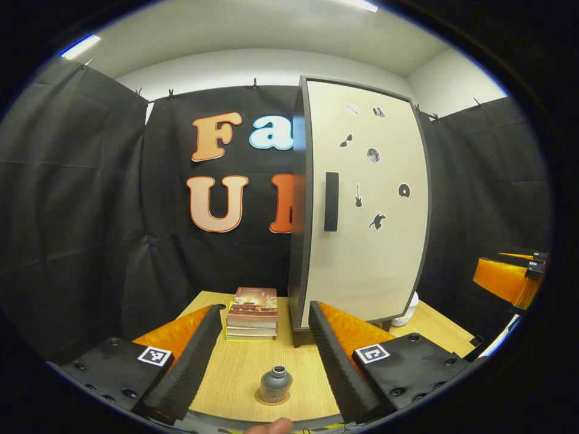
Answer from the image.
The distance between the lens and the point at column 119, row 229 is 25.5 in.
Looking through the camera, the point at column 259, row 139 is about 36.2 in away.
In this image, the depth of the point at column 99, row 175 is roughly 20.1 in.
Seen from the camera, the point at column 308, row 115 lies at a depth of 16.9 in.
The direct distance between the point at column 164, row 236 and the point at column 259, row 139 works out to 30.9 in.
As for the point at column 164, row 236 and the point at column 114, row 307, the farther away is the point at column 164, row 236.
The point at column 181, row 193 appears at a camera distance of 35.4 in.
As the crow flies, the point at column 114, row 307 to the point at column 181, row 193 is 31.0 in.
